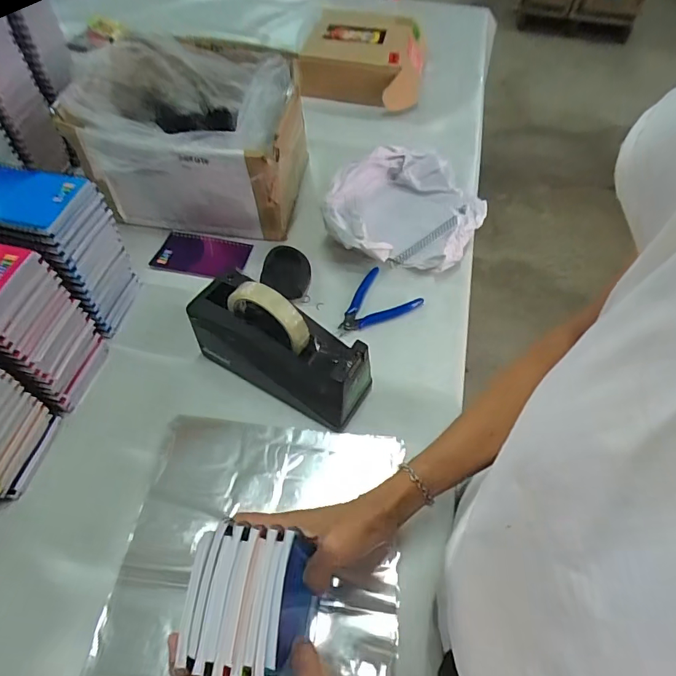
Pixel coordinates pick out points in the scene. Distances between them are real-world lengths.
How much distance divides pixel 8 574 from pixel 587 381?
517mm

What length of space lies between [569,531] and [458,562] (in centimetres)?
8.7

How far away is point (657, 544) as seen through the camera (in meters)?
0.18

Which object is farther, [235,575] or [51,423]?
[51,423]

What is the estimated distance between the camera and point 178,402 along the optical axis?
1.747 feet

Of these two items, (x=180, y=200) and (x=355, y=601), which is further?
(x=180, y=200)

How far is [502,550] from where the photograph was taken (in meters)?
0.26

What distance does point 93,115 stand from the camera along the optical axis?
61.5 centimetres

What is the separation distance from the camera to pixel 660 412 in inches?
7.39

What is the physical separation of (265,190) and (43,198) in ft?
0.83

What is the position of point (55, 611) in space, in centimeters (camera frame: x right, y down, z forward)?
(-25.5, 24.7, 41.3)

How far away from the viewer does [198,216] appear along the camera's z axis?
675mm

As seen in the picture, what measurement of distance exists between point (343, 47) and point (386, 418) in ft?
2.96

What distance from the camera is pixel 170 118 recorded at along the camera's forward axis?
0.78 m

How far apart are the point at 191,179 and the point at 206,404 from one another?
298mm

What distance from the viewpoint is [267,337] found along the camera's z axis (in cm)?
48.4

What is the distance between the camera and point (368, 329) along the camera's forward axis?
1.945 feet

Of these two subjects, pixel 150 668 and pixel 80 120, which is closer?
pixel 150 668

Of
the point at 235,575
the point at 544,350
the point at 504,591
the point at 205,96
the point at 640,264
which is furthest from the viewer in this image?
the point at 205,96

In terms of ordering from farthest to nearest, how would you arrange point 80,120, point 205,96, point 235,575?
point 205,96, point 80,120, point 235,575

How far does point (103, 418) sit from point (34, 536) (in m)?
0.13

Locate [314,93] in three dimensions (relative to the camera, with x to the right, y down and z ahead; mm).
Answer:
(-49, -515, 966)

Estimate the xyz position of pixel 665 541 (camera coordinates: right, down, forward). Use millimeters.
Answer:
(128, 79, 179)
